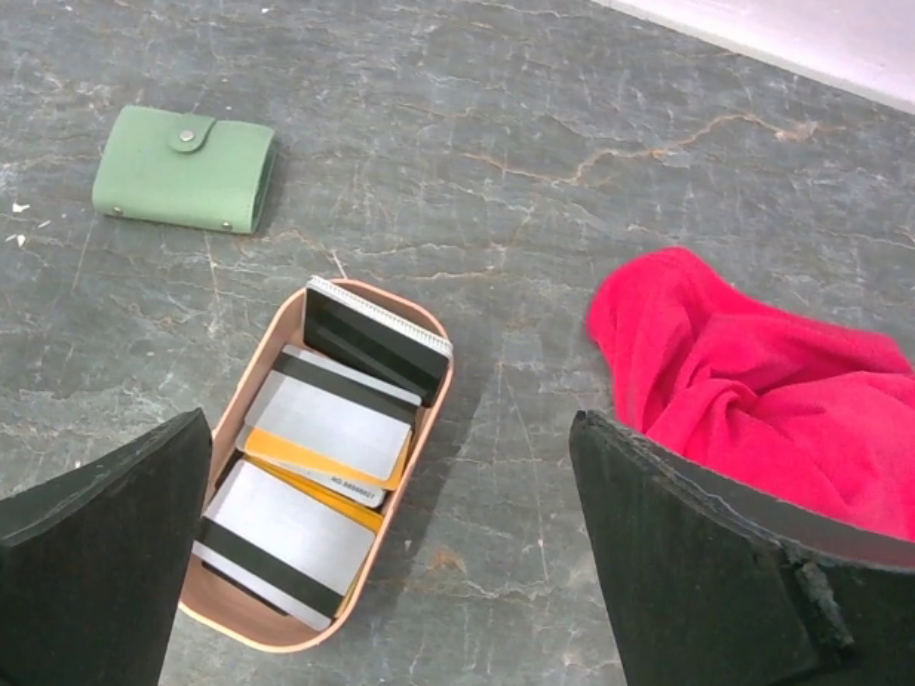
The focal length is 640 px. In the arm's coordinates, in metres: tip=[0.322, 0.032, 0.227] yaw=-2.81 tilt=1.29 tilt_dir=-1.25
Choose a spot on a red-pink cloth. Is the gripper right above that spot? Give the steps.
Red-pink cloth: at (785, 397)
Spot straight below the gripper: (378, 530)
Error right in the picture ≈ 0.194 m
Error up in the picture ≈ 0.057 m
Picture right, in the arm's axes = (cos(yaw), sin(yaw)) = (cos(-2.81), sin(-2.81)) = (-0.946, -0.326)
Picture up, in the arm's axes = (-sin(yaw), cos(yaw)) = (0.326, -0.946)
Move = error right × picture right + error up × picture up = 0.194 × (-0.946, -0.326) + 0.057 × (0.326, -0.946) = (-0.165, -0.117) m
Goal = tip + move = (0.322, 0.032) + (-0.165, -0.117) = (0.157, -0.085) m
Distance to move = √((-0.165)² + (-0.117)²) = 0.202 m
Lined up (within 0.02 m)? 0.202 ≥ 0.02, so no
